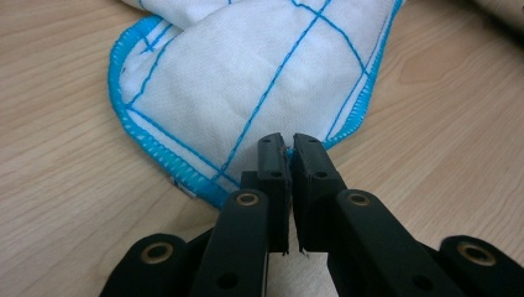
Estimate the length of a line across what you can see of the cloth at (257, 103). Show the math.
Real span ≈ 11.8 cm
Opposite edges: (113, 103), (367, 103)
Apparent span = 367 - 113 = 254 px
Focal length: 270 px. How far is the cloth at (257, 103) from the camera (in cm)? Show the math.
Distance from the camera = focal length · real span / apparent span = 270 · 11.8 / 254 = 12.5 cm
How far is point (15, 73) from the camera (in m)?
0.114
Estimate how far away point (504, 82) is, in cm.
18.5
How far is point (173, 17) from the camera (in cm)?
12.9
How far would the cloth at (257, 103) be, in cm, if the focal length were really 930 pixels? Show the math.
Distance from the camera = focal length · real span / apparent span = 930 · 11.8 / 254 = 43.2 cm
